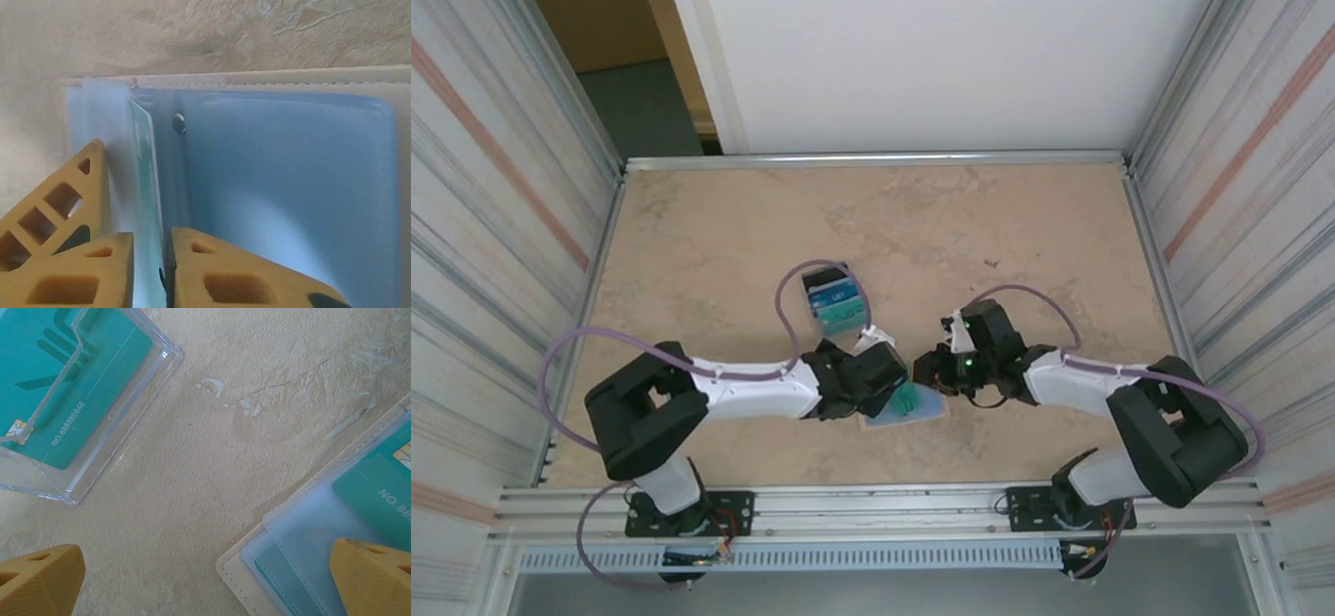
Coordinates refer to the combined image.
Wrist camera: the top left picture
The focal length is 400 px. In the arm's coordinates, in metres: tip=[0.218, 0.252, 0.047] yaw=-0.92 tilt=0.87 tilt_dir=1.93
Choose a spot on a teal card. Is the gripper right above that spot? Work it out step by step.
Teal card: pixel (145, 177)
Going straight down, the gripper lands at: (236, 205)
Error right in the picture ≈ -0.031 m
Error up in the picture ≈ 0.000 m
Picture right, in the arm's axes = (cos(yaw), sin(yaw)) = (cos(-0.92), sin(-0.92)) = (0.606, -0.796)
Picture up, in the arm's axes = (-sin(yaw), cos(yaw)) = (0.796, 0.606)
Move = error right · picture right + error up · picture up = -0.031 · (0.606, -0.796) + 0.000 · (0.796, 0.606) = (-0.019, 0.025) m
Target = tip + move = (0.218, 0.252) + (-0.019, 0.025) = (0.199, 0.277) m
Length of the move = √((-0.019)² + 0.025²) = 0.031 m
Lined up (within 0.02 m)? 0.031 ≥ 0.02, so no
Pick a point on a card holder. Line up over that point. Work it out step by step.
Card holder: pixel (284, 187)
Going straight down, the gripper lands at: (236, 205)
Error right in the picture ≈ 0.015 m
Error up in the picture ≈ 0.011 m
Picture right, in the arm's axes = (cos(yaw), sin(yaw)) = (cos(-0.92), sin(-0.92)) = (0.606, -0.796)
Picture up, in the arm's axes = (-sin(yaw), cos(yaw)) = (0.796, 0.606)
Move = error right · picture right + error up · picture up = 0.015 · (0.606, -0.796) + 0.011 · (0.796, 0.606) = (0.018, -0.005) m
Target = tip + move = (0.218, 0.252) + (0.018, -0.005) = (0.236, 0.247) m
Length of the move = √(0.018² + (-0.005)²) = 0.019 m
Lined up before moving (within 0.02 m)? 0.019 < 0.02, so yes
